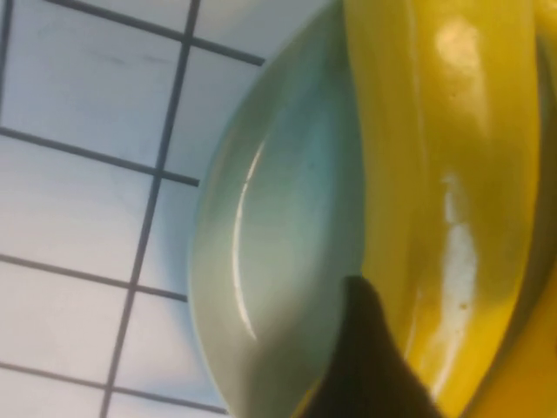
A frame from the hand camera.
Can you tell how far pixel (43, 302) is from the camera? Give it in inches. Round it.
7 inches

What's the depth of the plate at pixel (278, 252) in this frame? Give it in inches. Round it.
7 inches

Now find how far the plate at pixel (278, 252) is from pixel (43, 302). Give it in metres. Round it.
0.09 metres

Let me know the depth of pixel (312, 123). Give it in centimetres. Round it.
17 centimetres

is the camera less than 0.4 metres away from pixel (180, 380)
yes

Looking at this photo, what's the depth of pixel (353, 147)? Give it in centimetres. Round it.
17 centimetres

